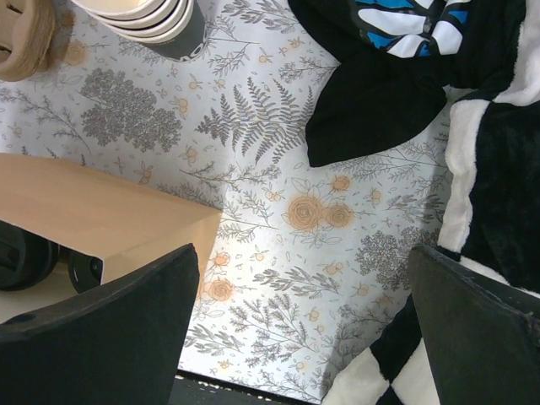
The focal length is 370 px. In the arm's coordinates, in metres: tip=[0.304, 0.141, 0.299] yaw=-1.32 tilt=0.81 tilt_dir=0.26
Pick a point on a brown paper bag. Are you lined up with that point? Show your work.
Brown paper bag: at (118, 221)
Spot straight below the gripper: (307, 205)
Error right in the picture ≈ -0.125 m
Error up in the picture ≈ 0.003 m
Picture right, in the arm's axes = (cos(yaw), sin(yaw)) = (cos(-1.32), sin(-1.32)) = (0.248, -0.969)
Picture up, in the arm's axes = (-sin(yaw), cos(yaw)) = (0.969, 0.248)
Move = error right × picture right + error up × picture up = -0.125 × (0.248, -0.969) + 0.003 × (0.969, 0.248) = (-0.028, 0.122) m
Target = tip + move = (0.304, 0.141) + (-0.028, 0.122) = (0.276, 0.263) m
Length of the move = √((-0.028)² + 0.122²) = 0.125 m
Lined up (within 0.02 m)? 0.125 ≥ 0.02, so no
